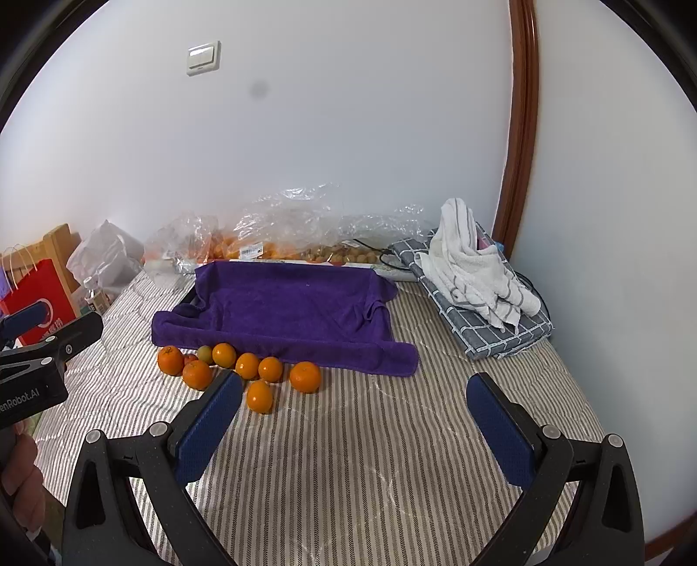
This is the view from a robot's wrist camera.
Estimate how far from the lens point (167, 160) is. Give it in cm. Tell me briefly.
Depth: 51.0 centimeters.
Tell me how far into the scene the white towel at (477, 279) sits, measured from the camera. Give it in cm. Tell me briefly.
Roughly 41.3 centimeters from the viewpoint.
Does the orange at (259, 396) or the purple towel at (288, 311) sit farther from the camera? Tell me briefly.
The purple towel is farther.
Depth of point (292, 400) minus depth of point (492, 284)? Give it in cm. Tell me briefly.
Approximately -10.5 centimeters.
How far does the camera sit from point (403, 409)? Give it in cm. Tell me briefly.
It's roughly 30.2 centimeters from the lens.
